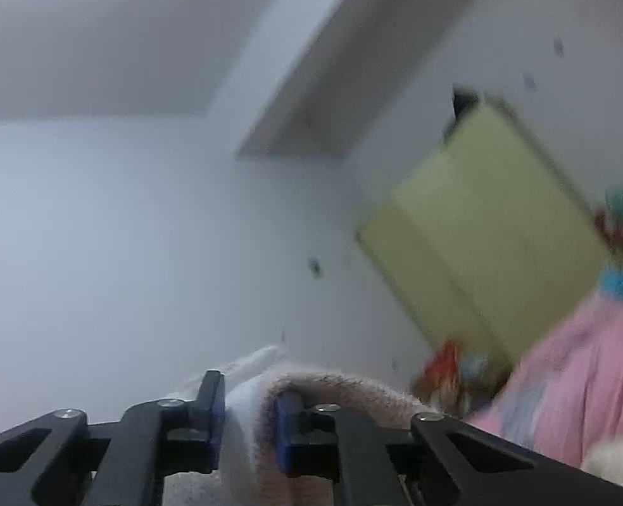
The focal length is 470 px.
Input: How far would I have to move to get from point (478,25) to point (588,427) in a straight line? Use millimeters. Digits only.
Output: 2386
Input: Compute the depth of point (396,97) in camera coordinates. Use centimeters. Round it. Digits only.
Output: 281
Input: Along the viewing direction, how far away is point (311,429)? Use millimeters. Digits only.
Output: 99
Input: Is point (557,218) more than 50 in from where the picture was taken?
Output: yep
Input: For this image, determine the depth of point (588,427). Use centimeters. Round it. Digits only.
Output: 61
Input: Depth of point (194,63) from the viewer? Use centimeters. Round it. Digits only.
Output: 226
